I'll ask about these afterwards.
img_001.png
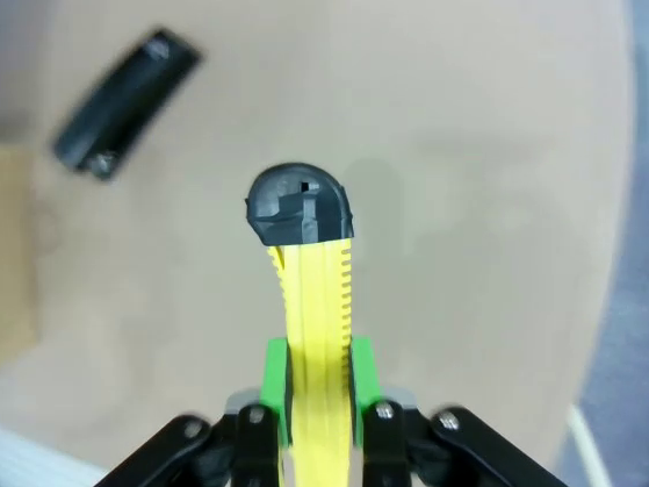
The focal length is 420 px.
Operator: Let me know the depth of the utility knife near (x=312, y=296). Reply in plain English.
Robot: The utility knife near (x=312, y=296) appears at a camera distance of 14.7cm.
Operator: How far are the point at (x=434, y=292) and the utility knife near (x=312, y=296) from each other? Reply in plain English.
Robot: The real-world distance between the point at (x=434, y=292) and the utility knife near (x=312, y=296) is approximately 15.9cm.
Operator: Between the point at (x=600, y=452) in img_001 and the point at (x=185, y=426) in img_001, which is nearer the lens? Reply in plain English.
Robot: Between the point at (x=185, y=426) in img_001 and the point at (x=600, y=452) in img_001, the lens is nearest to the point at (x=185, y=426) in img_001.
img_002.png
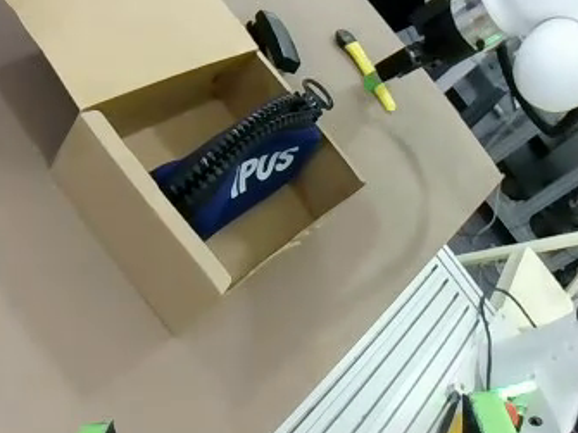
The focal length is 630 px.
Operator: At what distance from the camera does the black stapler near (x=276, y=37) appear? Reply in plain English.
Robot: The camera is separated from the black stapler near (x=276, y=37) by 74.9cm.
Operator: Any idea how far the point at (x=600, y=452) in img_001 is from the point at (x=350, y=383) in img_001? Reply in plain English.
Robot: The vector from the point at (x=600, y=452) in img_001 to the point at (x=350, y=383) in img_001 has a length of 166.4cm.
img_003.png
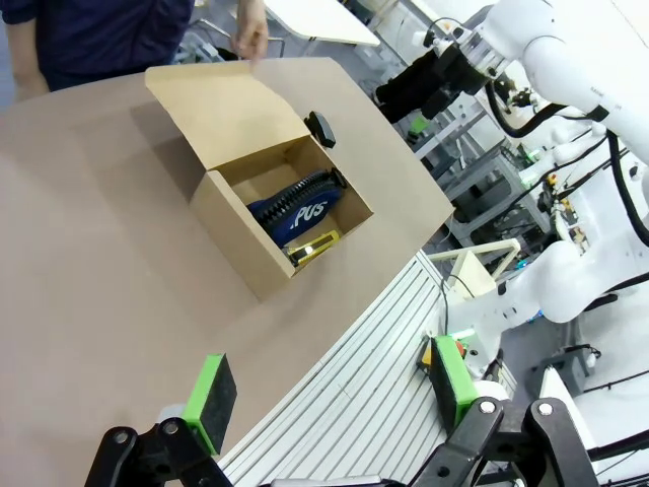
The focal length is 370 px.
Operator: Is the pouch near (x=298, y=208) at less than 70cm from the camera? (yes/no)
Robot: yes
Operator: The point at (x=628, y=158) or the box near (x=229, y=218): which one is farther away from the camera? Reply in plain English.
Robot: Of the pair the point at (x=628, y=158) and the box near (x=229, y=218), the one farther out is the point at (x=628, y=158).
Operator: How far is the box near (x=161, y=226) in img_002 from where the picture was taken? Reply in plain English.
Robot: From the lens, the box near (x=161, y=226) in img_002 is about 46.9cm away.
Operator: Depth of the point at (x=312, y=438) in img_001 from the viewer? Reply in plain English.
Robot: The distance between the lens and the point at (x=312, y=438) in img_001 is 15.8cm.
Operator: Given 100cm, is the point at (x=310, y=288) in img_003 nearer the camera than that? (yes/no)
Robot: yes
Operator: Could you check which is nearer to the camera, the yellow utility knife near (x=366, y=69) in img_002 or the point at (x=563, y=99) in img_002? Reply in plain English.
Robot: Comparing the yellow utility knife near (x=366, y=69) in img_002 with the point at (x=563, y=99) in img_002, the nearer to the camera is the point at (x=563, y=99) in img_002.
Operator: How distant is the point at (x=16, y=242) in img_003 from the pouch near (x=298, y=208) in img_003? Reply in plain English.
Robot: The 3D distance between the pouch near (x=298, y=208) in img_003 and the point at (x=16, y=242) in img_003 comes to 38.7cm.
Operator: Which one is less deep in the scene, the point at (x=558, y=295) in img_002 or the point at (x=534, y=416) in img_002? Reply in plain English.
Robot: Comparing the point at (x=558, y=295) in img_002 with the point at (x=534, y=416) in img_002, the nearer to the camera is the point at (x=534, y=416) in img_002.
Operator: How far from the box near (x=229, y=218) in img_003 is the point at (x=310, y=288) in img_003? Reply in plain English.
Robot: The segment joining the point at (x=310, y=288) in img_003 and the box near (x=229, y=218) in img_003 has a length of 18.2cm.
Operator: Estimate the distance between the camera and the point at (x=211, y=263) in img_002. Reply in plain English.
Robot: The point at (x=211, y=263) in img_002 sits 46.7cm from the camera.
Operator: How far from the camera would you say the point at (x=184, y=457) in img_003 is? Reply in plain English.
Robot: The depth at the point at (x=184, y=457) in img_003 is 9.0cm.
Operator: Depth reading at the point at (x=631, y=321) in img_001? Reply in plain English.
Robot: The point at (x=631, y=321) in img_001 sits 113.4cm from the camera.
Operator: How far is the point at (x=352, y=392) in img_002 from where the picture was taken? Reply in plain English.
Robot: Measured from the camera, the point at (x=352, y=392) in img_002 is 77.4cm away.
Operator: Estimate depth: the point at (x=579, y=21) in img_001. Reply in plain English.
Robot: Looking through the camera, the point at (x=579, y=21) in img_001 is about 24.3cm away.
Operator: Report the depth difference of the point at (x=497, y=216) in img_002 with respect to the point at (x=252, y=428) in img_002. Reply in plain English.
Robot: Measured from the camera, the point at (x=497, y=216) in img_002 sits behind the point at (x=252, y=428) in img_002 by 214.1cm.
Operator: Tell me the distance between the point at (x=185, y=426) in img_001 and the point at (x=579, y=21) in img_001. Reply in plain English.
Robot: The point at (x=579, y=21) in img_001 lies at a distance from the point at (x=185, y=426) in img_001 of about 34.4cm.
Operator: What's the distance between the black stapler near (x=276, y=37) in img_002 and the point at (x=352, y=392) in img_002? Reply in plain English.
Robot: Taking depth into account, the black stapler near (x=276, y=37) in img_002 and the point at (x=352, y=392) in img_002 are 45.5cm apart.
